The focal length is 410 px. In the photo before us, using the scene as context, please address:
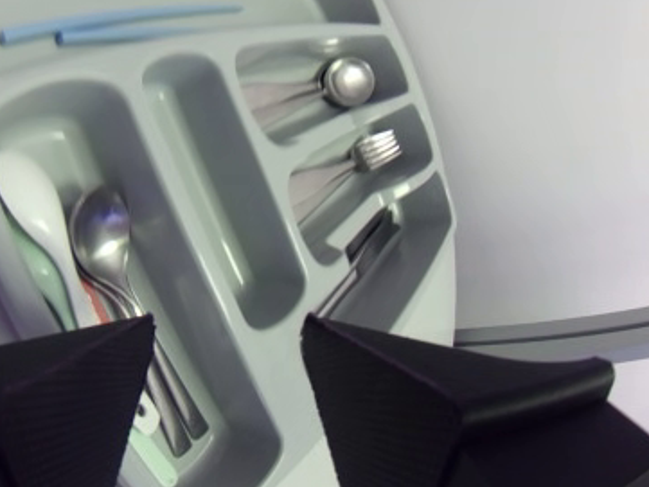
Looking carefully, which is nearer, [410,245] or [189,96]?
[189,96]

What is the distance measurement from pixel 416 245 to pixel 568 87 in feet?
1.377

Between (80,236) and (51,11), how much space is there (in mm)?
110

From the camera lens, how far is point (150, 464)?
0.486ft

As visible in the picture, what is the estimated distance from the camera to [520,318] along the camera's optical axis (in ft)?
2.490

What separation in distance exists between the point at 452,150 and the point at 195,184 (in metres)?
0.570

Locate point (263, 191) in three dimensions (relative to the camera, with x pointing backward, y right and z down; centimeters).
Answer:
(-18.2, -2.7, -2.3)

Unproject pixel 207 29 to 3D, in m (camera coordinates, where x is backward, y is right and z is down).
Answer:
(-0.221, -0.068, -0.133)

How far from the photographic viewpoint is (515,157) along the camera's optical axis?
2.043 feet

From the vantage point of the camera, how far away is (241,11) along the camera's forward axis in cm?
25.4

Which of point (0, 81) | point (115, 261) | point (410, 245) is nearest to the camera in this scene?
point (0, 81)

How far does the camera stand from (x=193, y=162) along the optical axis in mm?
184

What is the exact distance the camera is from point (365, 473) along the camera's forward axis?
0.080 metres

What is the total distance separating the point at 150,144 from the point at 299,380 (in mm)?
123

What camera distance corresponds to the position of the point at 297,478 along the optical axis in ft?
0.790

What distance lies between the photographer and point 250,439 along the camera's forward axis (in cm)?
17.9

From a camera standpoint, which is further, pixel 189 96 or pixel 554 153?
pixel 554 153

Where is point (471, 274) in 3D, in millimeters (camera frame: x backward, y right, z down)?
(-764, 291, 61)

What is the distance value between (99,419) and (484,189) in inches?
27.44

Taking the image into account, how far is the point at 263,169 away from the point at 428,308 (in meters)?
0.343

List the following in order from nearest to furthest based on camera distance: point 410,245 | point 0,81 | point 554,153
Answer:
1. point 0,81
2. point 410,245
3. point 554,153

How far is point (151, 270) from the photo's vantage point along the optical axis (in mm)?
158

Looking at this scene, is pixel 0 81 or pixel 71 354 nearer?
pixel 71 354
